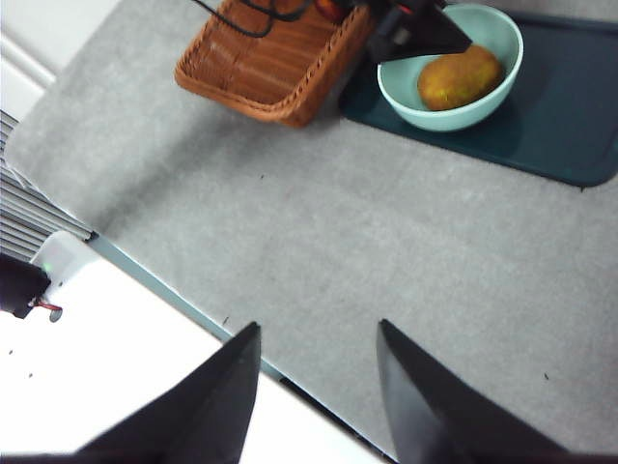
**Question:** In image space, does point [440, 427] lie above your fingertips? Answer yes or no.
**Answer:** No.

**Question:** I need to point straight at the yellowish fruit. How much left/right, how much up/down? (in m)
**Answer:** 0.123 right; 0.059 up

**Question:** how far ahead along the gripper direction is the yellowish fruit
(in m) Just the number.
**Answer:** 0.296

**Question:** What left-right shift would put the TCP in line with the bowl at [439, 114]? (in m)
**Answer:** 0.102 right

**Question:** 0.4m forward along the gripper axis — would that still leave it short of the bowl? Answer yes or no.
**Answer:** No.

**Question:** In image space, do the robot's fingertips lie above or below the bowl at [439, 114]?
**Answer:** Below.

